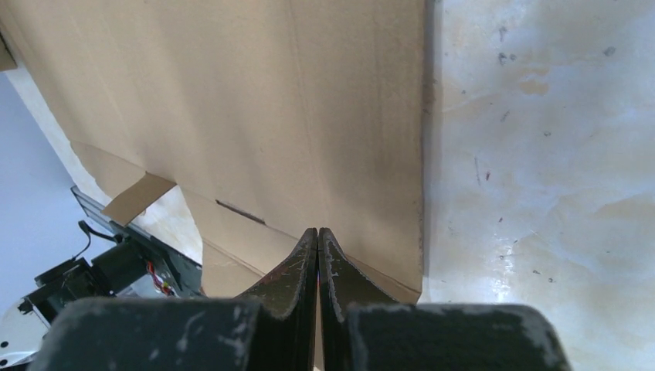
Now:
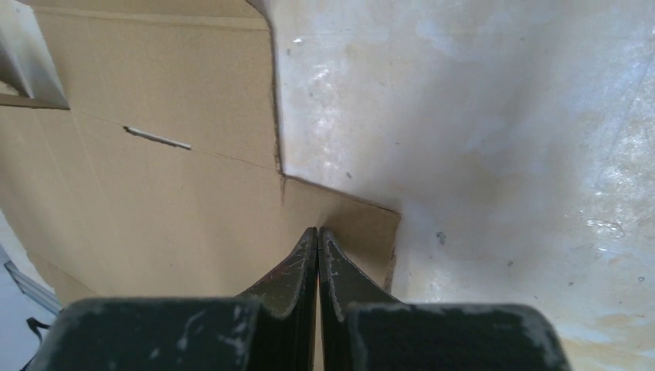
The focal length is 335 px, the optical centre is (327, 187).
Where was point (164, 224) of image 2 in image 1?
[145, 16]
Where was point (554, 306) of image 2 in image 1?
out of view
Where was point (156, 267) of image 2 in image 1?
[153, 99]
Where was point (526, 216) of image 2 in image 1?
out of view
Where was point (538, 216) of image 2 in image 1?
out of view
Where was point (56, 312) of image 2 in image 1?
[111, 229]
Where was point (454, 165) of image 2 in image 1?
out of view
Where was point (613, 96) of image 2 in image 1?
out of view
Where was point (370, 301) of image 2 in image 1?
on the gripper
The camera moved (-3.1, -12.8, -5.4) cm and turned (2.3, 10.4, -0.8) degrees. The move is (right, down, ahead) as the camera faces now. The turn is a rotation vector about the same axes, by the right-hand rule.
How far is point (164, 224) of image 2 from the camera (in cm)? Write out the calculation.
Same point in image 1: (145, 16)
Lens distortion: small
With the camera's turn undone = (145, 16) rotated by (-2.3, -10.4, 0.8) degrees = (65, 9)
Parallax in y = 9 - 224 = -215 px
Pixels from centre = 9 - 187 = -178 px
Depth = (focal length · move down - pixels from centre · move ahead) / parallax = (335 · (-12.8) - (-178) · (-5.4)) / (-215) = (-4288 - 961.2) / (-215) = -5249.2 / (-215) = 24.4 cm
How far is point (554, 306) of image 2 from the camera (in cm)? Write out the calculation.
Same point in image 1: out of view, so can't triangulate
Depth by eye ≈ 12.1 cm
